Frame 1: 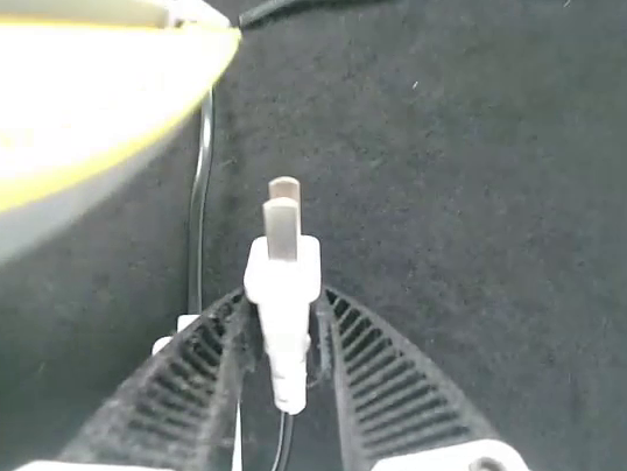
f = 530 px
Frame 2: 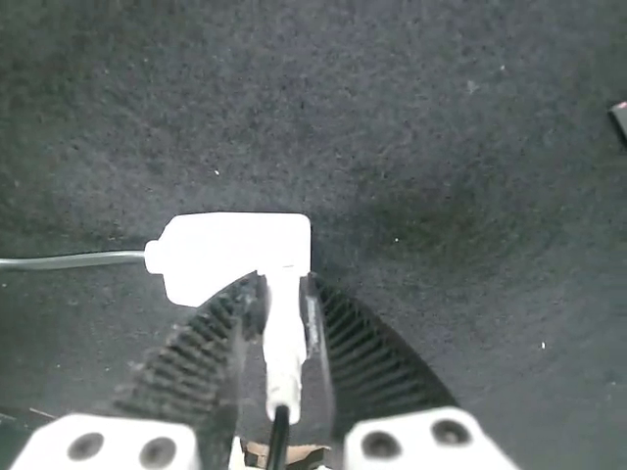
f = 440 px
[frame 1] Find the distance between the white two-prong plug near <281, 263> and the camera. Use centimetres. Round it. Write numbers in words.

Eleven centimetres

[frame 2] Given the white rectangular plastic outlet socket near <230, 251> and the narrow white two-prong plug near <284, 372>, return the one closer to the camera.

The narrow white two-prong plug

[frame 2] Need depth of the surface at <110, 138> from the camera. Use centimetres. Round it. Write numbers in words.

Fourteen centimetres

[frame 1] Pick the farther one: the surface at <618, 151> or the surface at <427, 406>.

The surface at <618, 151>

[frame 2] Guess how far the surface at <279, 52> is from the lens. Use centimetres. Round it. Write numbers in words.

Thirteen centimetres

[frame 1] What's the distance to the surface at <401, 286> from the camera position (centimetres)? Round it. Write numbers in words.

Twenty-two centimetres

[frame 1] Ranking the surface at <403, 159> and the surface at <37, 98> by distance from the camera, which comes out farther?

The surface at <403, 159>

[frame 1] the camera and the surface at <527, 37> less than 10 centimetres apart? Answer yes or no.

No

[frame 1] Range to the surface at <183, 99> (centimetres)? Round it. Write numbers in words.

Nine centimetres

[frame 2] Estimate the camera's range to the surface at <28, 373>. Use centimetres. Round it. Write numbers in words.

Twenty centimetres

